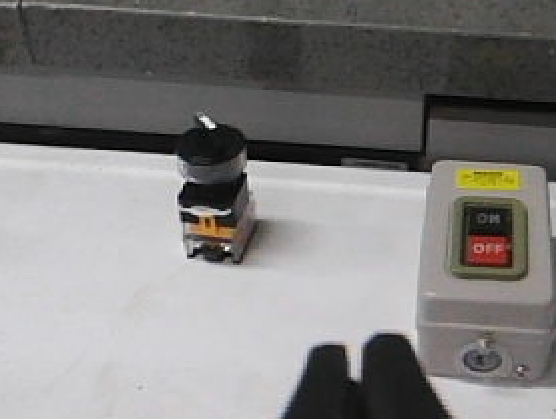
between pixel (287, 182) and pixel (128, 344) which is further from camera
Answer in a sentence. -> Pixel (287, 182), it's more distant.
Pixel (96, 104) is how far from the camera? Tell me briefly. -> Depth: 0.588 metres.
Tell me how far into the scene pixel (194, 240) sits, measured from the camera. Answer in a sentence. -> The camera is 0.507 metres from pixel (194, 240).
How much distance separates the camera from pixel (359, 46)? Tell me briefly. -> Depth: 0.513 metres.
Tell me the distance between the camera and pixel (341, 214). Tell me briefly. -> Close to 0.539 metres.
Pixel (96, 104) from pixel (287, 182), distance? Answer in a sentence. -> It's about 0.125 metres.
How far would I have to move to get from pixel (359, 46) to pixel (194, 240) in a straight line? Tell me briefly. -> Close to 0.133 metres.
